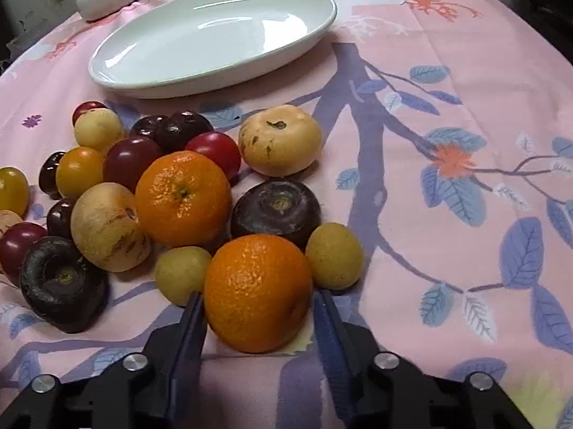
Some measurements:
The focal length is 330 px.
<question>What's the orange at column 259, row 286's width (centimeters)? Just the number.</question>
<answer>3.8</answer>
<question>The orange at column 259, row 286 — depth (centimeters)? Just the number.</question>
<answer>10.5</answer>
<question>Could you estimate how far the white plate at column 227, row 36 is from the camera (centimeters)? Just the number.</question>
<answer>30.4</answer>
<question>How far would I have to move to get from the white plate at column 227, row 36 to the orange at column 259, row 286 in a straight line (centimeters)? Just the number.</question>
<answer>29.5</answer>
